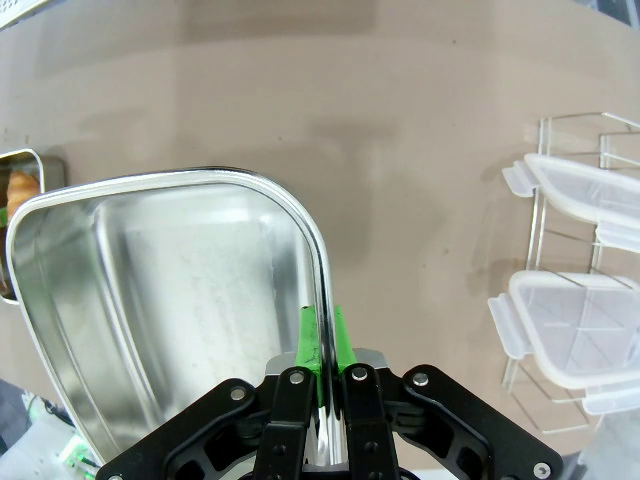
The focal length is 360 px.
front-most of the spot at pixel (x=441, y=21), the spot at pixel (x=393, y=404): the spot at pixel (x=393, y=404)
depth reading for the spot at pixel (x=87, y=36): 0.319 m
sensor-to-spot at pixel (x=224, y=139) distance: 0.338 m
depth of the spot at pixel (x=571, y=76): 0.295 m
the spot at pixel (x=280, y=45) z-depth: 0.315 m
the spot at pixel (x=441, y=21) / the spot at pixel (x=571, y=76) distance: 0.157 m
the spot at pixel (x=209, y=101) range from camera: 0.331 m
